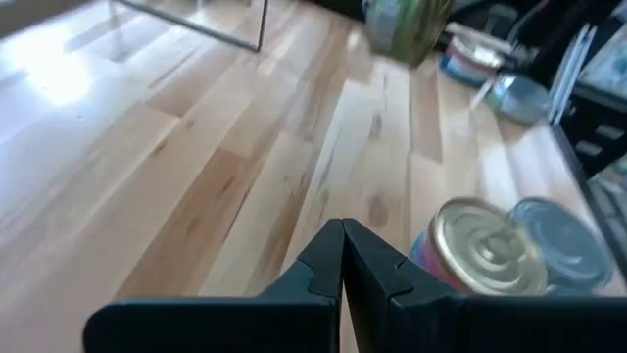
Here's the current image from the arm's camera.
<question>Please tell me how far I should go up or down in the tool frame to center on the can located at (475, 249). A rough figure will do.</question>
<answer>Shift 7 cm down.</answer>
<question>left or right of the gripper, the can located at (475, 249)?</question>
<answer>Right for the can located at (475, 249).</answer>
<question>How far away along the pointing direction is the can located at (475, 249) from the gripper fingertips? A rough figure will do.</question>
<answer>That'd be 10 cm.</answer>
